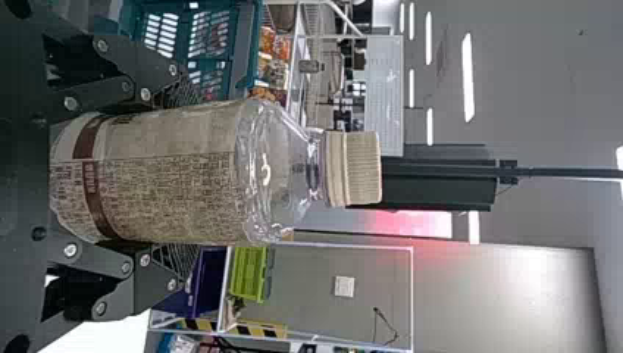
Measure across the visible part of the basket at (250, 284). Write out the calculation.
True size ≈ 22.1 cm
Edge pixels: (233, 271), (269, 276)
Apparent size = √((269 - 233)² + (276 - 271)²) = 36 px
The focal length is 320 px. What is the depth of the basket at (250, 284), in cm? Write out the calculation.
Distance = focal length · true size / apparent size = 320 · 22.1 / 36 = 196.4 cm
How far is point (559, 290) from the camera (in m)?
1.96
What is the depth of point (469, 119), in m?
4.13
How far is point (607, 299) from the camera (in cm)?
185.5
